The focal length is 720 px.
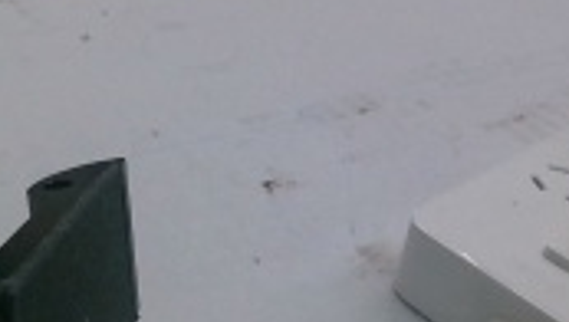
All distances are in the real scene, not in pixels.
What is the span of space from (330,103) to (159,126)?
80 millimetres

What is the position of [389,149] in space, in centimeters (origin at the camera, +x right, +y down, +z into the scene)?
(4.5, -0.5, 30.5)

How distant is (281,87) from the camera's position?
0.344 meters

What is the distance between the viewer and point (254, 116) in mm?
320

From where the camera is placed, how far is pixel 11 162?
27.7 centimetres

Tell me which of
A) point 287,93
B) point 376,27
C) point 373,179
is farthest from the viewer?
point 376,27

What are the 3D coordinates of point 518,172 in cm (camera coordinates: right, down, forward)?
(8.0, 0.4, 24.0)

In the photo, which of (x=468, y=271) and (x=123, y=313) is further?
(x=468, y=271)

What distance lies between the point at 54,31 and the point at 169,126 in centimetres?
11.3

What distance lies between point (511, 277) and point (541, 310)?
0.013m

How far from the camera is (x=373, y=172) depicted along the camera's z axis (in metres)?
0.288

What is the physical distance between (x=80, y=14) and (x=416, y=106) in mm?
192

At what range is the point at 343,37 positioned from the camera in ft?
1.305

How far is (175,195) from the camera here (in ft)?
0.876

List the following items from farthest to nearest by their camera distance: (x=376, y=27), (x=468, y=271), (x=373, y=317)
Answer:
(x=376, y=27) > (x=373, y=317) > (x=468, y=271)

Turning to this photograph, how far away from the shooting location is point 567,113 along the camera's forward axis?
13.51 inches

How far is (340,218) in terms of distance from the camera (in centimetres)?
26.2

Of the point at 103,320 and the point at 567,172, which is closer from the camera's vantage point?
the point at 103,320

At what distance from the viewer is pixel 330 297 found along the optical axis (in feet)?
0.747

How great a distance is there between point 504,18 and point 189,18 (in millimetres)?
193

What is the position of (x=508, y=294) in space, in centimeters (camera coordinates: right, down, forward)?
(6.2, 3.7, 19.2)

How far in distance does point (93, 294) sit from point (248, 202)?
0.588 ft

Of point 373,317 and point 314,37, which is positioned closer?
point 373,317
